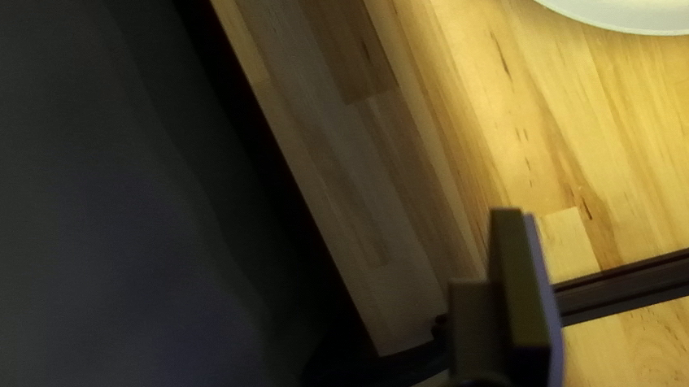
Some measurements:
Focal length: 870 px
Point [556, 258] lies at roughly 20 inches from the camera.
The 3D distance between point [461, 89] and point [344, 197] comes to 4 inches.
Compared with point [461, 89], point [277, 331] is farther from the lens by 7 inches.
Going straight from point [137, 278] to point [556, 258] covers 10 inches.
